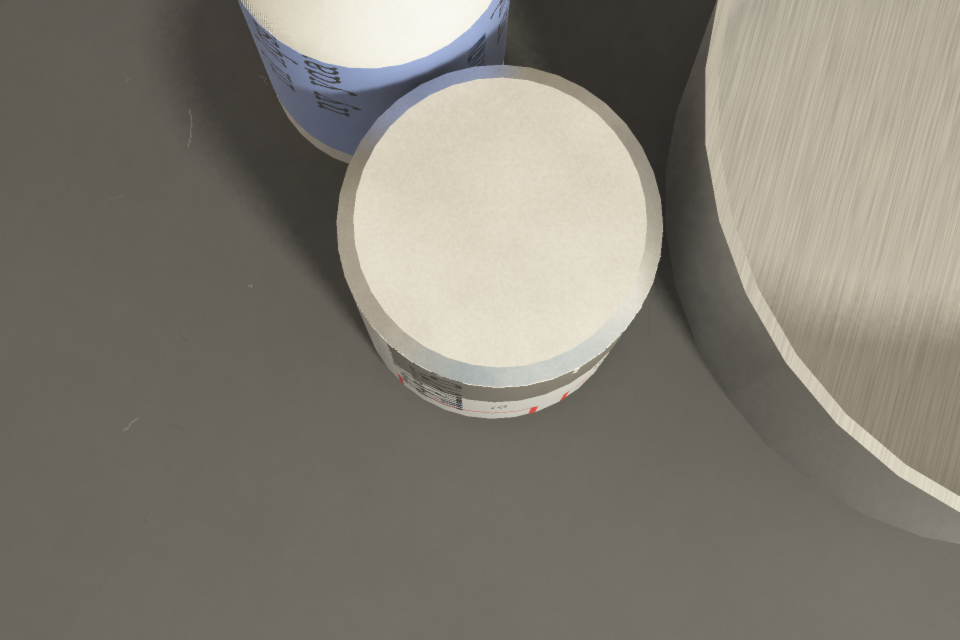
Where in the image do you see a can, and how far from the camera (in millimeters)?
[498, 237], 436 millimeters

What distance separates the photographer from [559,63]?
55.4 cm

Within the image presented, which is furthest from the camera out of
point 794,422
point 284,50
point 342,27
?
point 794,422

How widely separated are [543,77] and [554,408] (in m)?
0.127

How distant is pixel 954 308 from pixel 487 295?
16.9cm

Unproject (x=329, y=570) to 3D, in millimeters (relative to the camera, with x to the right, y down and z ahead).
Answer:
(-41, 69, 536)

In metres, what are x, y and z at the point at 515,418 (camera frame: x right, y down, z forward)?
(0.010, 0.027, 0.541)

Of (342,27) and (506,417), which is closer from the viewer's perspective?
(342,27)

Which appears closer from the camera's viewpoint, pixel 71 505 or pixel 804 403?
pixel 804 403

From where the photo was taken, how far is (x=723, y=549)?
53.8 centimetres

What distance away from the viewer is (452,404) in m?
0.509

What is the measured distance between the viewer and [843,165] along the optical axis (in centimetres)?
54.7

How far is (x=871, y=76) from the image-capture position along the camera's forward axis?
55.0 cm

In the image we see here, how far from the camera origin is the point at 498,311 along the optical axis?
434 millimetres

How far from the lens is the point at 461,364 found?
17.05 inches

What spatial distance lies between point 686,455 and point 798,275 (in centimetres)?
5.9

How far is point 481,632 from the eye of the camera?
53.4 centimetres

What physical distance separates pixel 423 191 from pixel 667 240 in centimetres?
12.9
